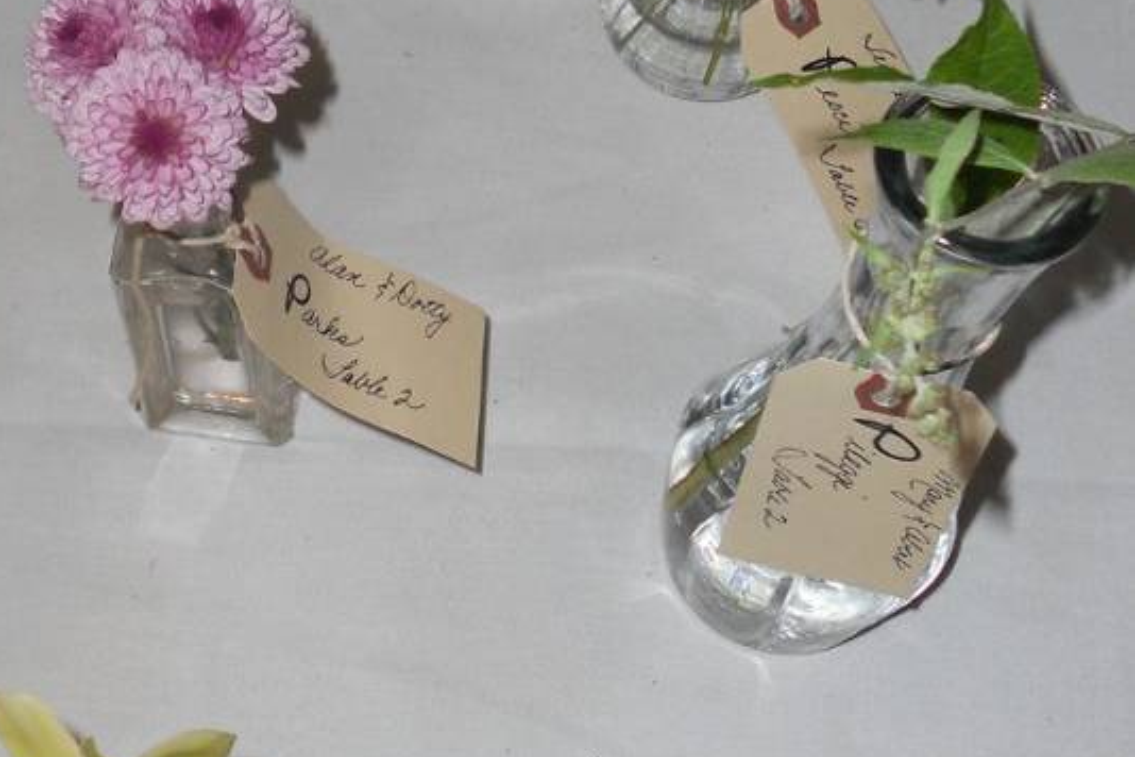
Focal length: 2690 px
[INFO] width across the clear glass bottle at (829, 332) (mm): 56
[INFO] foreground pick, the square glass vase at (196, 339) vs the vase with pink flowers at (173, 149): vase with pink flowers
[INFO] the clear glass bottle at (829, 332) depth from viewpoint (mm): 582
